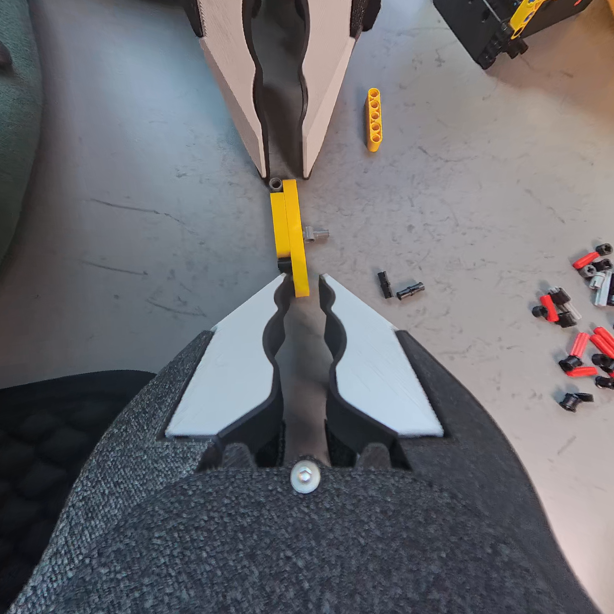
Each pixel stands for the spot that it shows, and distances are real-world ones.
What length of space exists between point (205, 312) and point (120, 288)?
0.160 feet

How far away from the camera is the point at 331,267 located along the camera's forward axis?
159mm

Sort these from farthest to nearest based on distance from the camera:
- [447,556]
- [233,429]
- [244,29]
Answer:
[244,29] → [233,429] → [447,556]

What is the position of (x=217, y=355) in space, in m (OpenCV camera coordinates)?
(-0.028, 0.015, 0.085)

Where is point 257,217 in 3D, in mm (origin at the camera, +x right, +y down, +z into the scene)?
(-30, -54, 161)

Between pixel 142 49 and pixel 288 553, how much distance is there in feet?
0.869

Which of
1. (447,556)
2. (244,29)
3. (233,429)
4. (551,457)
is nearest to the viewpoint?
(447,556)

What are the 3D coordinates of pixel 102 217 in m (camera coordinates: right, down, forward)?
(-0.119, -0.052, 0.154)

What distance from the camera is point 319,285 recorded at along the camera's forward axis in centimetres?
14.3

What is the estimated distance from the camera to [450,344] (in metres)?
0.157

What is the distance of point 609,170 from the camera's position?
18.1 centimetres

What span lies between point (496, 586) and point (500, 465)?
0.024 meters

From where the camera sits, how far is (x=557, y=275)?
0.550 feet

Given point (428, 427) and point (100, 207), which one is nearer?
point (428, 427)

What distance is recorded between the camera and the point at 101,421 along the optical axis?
0.120 m

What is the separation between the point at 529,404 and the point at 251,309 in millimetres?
167

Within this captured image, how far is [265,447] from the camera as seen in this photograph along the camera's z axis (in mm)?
141

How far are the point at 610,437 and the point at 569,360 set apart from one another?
0.050 meters

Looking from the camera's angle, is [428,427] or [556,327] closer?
[428,427]

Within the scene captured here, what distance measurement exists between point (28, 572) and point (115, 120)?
22.8 cm

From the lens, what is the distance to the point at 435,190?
6.73 inches

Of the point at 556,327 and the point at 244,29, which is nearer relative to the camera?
the point at 244,29

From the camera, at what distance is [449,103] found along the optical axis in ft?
0.594
